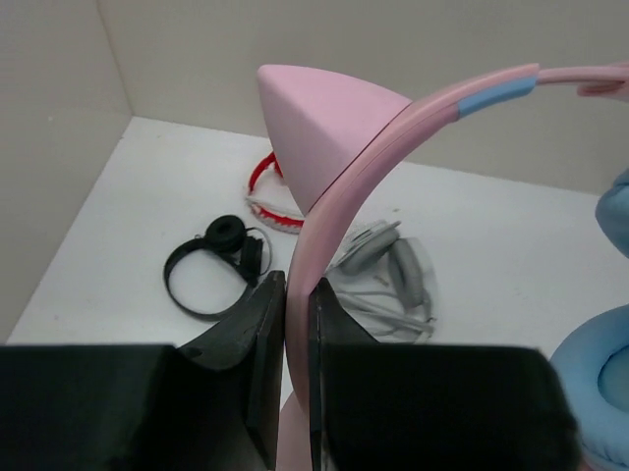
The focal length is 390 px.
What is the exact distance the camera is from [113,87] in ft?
2.372

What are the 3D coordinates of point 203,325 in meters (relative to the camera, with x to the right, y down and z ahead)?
(-0.169, 0.132, 0.589)

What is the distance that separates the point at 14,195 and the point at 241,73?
415 millimetres

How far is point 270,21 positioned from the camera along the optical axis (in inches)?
24.65

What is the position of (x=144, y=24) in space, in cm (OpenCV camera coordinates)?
(-28.8, -36.6, 64.9)

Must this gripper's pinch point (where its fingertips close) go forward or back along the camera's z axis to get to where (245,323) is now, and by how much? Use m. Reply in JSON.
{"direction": "back", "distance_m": 0.056}

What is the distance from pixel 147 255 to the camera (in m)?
0.641

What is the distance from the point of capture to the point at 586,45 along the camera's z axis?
1.997ft

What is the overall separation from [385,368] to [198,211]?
708 mm

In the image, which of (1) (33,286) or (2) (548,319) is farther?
(2) (548,319)

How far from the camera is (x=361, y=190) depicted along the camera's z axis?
106 millimetres

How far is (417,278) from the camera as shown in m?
0.588

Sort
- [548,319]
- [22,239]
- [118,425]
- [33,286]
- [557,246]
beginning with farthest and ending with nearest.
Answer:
1. [557,246]
2. [548,319]
3. [33,286]
4. [22,239]
5. [118,425]

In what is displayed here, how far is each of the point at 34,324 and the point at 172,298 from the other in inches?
7.70

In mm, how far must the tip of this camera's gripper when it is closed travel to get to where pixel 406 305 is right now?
520

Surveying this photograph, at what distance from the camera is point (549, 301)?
2.290 ft

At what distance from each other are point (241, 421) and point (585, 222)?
3.168ft

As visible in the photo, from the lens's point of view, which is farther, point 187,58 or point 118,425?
point 187,58

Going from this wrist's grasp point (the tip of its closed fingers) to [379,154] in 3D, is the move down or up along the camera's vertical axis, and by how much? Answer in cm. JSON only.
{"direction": "up", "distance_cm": 3.9}

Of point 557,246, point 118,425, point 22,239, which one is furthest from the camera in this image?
point 557,246

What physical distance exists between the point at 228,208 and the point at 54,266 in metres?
0.294

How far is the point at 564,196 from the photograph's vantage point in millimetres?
858

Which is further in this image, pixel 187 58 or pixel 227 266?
pixel 187 58

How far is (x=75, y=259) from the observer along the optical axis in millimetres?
619

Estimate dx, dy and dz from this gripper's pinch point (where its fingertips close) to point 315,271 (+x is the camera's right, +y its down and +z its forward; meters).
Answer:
(0.006, -0.007, -0.033)

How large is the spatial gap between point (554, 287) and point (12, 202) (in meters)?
0.888

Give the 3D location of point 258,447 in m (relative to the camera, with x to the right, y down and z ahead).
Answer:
(-0.012, 0.045, 0.083)
